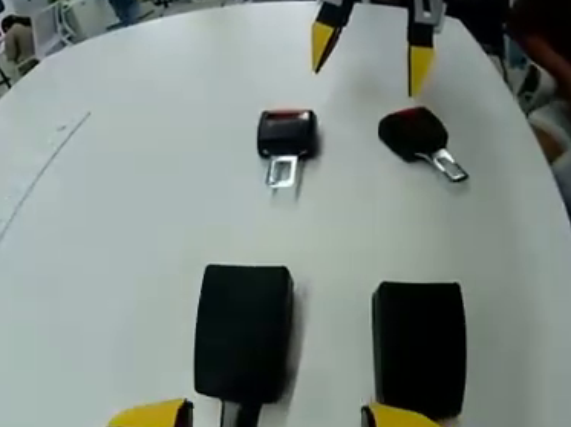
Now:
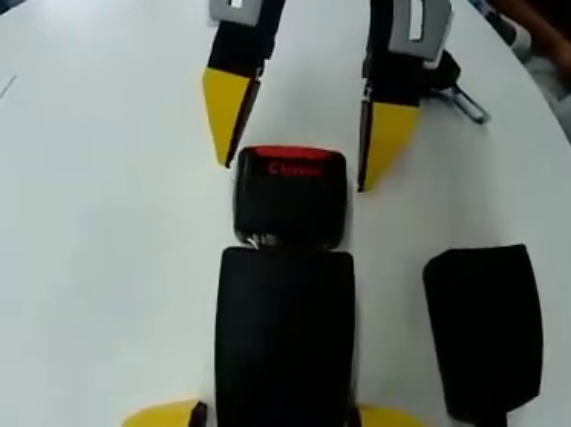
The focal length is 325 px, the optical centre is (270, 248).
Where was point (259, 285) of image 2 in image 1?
[238, 291]
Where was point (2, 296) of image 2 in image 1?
[62, 286]
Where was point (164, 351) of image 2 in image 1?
[175, 336]
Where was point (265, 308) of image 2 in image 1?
[239, 306]
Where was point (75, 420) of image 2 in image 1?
[101, 378]
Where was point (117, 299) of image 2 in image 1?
[149, 297]
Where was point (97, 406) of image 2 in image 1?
[119, 370]
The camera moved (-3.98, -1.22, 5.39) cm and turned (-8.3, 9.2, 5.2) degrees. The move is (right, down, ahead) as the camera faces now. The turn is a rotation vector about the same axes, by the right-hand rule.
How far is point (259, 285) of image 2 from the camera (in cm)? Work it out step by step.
Match in image 1: (238, 291)
Lens distortion: small
Corrected for the turn = (238, 291) rotated by (8.3, -9.2, -5.2) degrees = (187, 249)
Disparity in x = 187 - 259 = -72 px
Pixels from centre = 187 - 270 = -83 px
Depth = (focal length · move right - pixels from centre · move ahead) / disparity = (325 · (-3.98) - (-83) · 5.39) / (-72) = (-1293.5 - (-447.37)) / (-72) = -846.13 / (-72) = 11.8 cm
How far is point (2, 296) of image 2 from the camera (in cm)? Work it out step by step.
Match in image 1: (62, 286)
Lens distortion: too large to triangulate
Estimated depth ≈ 14.8 cm
